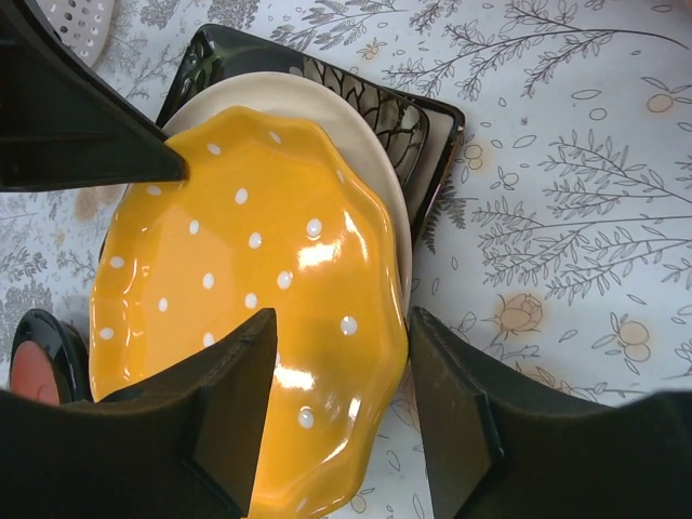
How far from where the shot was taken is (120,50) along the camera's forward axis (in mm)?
391

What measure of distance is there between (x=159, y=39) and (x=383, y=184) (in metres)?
0.300

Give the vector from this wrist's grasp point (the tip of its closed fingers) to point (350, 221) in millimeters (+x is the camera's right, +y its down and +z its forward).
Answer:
(3, -37, 25)

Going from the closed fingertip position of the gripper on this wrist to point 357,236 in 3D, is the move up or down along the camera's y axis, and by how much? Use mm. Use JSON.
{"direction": "up", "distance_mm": 30}

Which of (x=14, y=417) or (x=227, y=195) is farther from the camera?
(x=227, y=195)

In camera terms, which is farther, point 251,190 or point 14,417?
point 251,190

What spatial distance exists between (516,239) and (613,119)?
0.215 ft

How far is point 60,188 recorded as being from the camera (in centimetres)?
20.1

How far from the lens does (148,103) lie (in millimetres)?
360

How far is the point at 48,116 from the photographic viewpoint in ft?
0.616

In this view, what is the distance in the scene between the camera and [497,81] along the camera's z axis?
8.32 inches

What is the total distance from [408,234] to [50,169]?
6.68 inches

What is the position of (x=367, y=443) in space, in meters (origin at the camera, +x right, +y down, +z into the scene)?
(0.007, 0.065, 0.153)

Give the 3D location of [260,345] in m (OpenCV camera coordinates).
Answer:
(-0.024, 0.022, 0.116)

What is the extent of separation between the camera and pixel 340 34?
264 mm

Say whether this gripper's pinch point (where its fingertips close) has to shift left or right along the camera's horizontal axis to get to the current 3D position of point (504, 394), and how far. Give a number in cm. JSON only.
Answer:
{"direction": "right", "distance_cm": 2.9}

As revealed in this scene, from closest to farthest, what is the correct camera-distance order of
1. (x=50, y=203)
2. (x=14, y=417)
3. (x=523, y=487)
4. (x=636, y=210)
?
(x=14, y=417), (x=523, y=487), (x=636, y=210), (x=50, y=203)

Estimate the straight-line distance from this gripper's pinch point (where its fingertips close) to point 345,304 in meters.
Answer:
0.022

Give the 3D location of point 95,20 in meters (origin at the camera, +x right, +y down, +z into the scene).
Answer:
(-0.232, -0.226, 0.388)

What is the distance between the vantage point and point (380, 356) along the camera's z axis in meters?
0.159

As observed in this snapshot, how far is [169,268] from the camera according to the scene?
0.237 metres

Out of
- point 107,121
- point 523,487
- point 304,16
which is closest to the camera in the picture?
point 523,487

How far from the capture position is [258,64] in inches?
9.99

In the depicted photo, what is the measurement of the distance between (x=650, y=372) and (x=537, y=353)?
0.138 ft

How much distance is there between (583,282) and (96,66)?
0.459 metres

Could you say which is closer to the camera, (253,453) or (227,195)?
(253,453)

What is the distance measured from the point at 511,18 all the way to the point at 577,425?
0.226m
